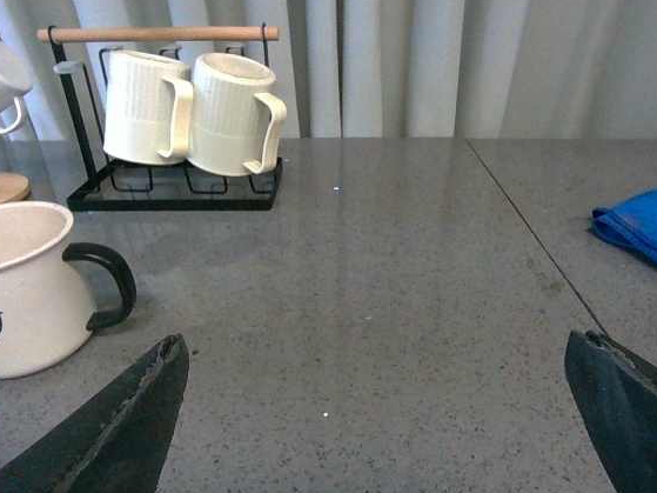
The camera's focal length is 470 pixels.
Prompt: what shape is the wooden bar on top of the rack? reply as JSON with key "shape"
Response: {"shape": "long straight rod"}

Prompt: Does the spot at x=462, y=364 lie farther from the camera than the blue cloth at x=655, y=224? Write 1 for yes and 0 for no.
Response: 0

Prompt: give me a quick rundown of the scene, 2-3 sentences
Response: A speckled grey surface has a black metal rack with a wooden top bar at the back left, holding cream-colored mugs. Another light mug with a dark handle sits at the left, and a blue cloth is at the right edge. Pale curtain-like folds hang behind, and two dark gripper fingers show at the bottom corners.

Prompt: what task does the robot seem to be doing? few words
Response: probably handling mugs at a rack

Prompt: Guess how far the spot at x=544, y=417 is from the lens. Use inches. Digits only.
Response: 10.8

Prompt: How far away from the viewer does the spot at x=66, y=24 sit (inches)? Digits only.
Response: 26.3

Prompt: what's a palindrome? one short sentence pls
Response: A palindrome is a word or phrase that reads the same forwards and backwards.

